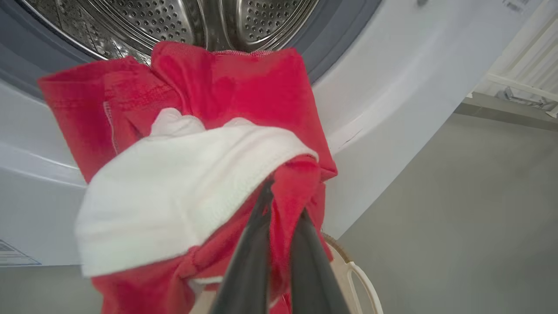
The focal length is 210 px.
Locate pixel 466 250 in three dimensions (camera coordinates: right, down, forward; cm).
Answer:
(54.3, 24.1, 60.7)

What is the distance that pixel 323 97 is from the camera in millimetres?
218

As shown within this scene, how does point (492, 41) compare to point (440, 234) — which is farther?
point (440, 234)

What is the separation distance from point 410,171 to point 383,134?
2.168 ft

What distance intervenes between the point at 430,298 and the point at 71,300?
2.384ft

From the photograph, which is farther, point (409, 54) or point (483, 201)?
point (483, 201)

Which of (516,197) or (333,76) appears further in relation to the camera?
(516,197)

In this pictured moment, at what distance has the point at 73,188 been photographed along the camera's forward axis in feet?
0.72

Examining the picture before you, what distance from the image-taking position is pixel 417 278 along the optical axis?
51.3cm

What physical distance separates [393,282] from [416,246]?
0.483ft

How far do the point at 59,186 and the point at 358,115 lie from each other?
0.33 metres

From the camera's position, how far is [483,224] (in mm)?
698

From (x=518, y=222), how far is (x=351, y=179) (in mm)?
914

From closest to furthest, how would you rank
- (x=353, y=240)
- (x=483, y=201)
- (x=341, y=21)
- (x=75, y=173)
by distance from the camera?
(x=341, y=21)
(x=75, y=173)
(x=353, y=240)
(x=483, y=201)

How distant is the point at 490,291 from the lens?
1.740ft

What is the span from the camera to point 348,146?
0.25 m

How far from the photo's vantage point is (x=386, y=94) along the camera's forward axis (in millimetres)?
213

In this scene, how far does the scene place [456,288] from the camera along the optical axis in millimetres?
516

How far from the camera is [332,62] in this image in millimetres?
194

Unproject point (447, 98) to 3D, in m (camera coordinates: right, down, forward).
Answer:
(0.181, -0.077, 0.227)

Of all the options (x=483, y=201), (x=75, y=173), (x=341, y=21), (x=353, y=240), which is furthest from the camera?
(x=483, y=201)

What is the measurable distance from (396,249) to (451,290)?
15.4cm

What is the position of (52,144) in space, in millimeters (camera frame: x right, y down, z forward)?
(-228, -24, 197)
